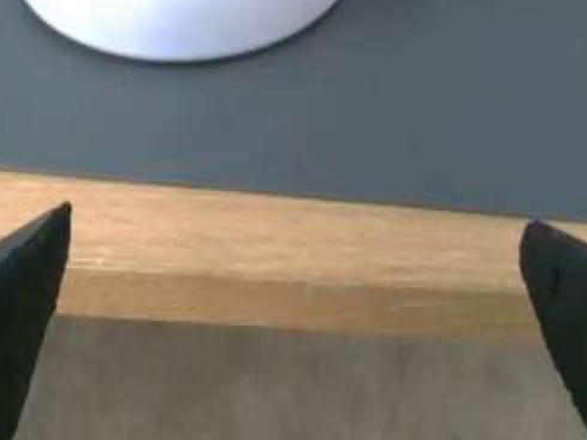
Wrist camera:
Give me the depth of point (472, 206).
A: 78 mm
B: 241 mm
C: 137 mm
D: 425 mm
Answer:
B
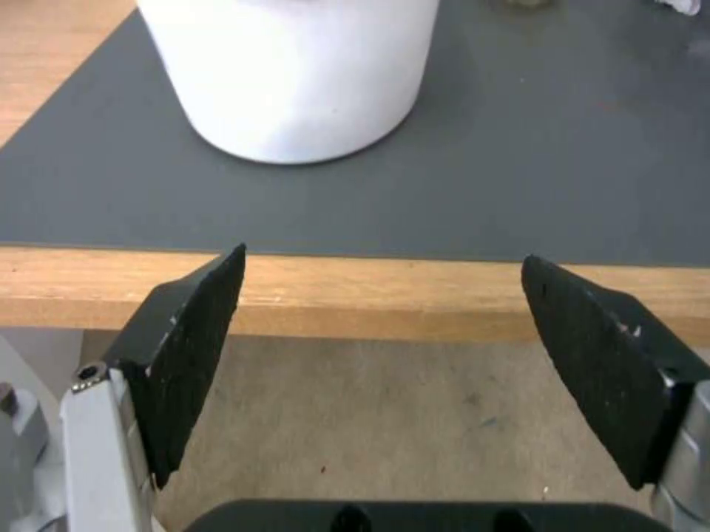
Give me the depth of the bowl @ (296, 73).
A: 198 mm
B: 94 mm
C: 418 mm
D: 882 mm
Answer:
A
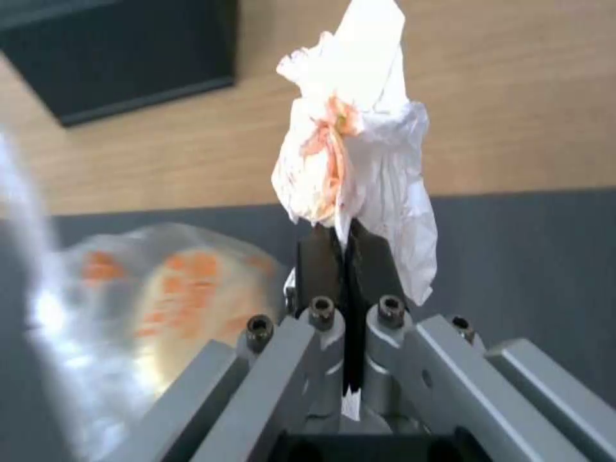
Give me the depth of the crumpled white tissue @ (356, 154).
A: 442 mm
B: 131 mm
C: 241 mm
D: 811 mm
Answer:
B
